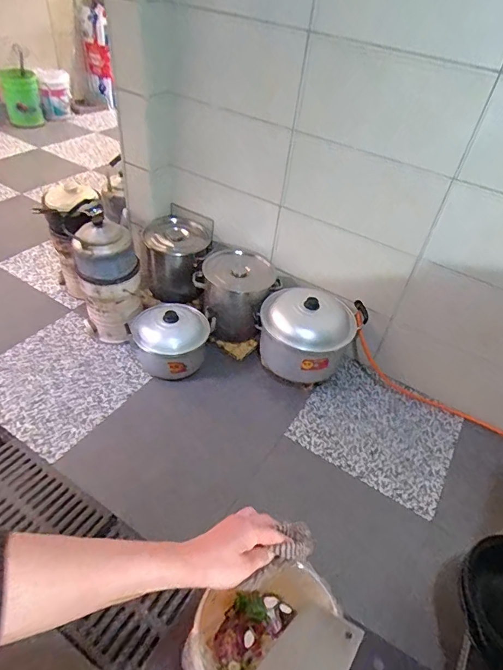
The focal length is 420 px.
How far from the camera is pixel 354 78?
4.645 feet

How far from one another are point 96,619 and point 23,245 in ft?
6.69

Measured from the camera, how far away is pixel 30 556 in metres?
0.36

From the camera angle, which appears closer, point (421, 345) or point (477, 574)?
point (477, 574)

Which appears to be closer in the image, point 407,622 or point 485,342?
point 407,622

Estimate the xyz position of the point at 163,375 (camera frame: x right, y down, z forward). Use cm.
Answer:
(-36.3, 16.6, 173.8)

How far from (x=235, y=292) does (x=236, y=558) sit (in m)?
1.35

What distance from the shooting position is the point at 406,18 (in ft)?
5.00

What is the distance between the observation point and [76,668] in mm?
1074

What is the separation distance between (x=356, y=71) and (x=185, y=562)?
5.046ft

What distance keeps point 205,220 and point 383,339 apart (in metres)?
1.01

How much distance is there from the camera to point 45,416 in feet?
5.12

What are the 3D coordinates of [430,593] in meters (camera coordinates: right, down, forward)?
(0.534, 0.774, 1.253)

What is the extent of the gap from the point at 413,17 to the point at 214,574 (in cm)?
188.2

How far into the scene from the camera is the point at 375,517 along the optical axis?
1427mm

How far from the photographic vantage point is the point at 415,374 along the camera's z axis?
1847mm

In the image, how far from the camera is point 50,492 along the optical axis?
1.39 metres

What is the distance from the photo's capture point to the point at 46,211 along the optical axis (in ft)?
5.67

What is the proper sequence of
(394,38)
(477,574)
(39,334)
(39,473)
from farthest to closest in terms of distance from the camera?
1. (39,334)
2. (394,38)
3. (39,473)
4. (477,574)

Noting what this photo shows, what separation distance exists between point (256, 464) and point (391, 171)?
122.7 centimetres

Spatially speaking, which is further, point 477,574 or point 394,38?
point 394,38

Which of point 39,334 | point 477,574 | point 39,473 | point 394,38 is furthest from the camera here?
point 39,334

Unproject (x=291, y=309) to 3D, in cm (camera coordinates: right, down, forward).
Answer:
(15.9, -10.1, 166.2)
